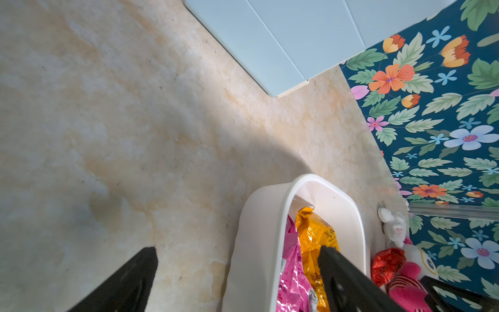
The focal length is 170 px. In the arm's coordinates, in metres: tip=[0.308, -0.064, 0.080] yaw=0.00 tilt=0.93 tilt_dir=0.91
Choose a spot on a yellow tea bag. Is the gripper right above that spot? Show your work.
Yellow tea bag: pixel (316, 232)
Where the gripper would land: (193, 235)
Gap right in the image ≈ 0.108 m
Gap up in the image ≈ -0.003 m
Image right, in the arm's axes = (cos(yaw), sin(yaw)) = (cos(0.00), sin(0.00)) = (1.000, 0.000)
Image up, in the arm's axes = (-sin(yaw), cos(yaw)) = (0.000, 1.000)
Move = gap right × image right + gap up × image up = 0.108 × (1.000, 0.000) + (-0.003) × (0.000, 1.000) = (0.108, -0.003) m
New position = tip + move = (0.308, -0.064) + (0.108, -0.003) = (0.416, -0.067) m
Distance to move = √(0.108² + (-0.003)²) = 0.108 m
Lined up (within 0.02 m)? 0.108 ≥ 0.02, so no
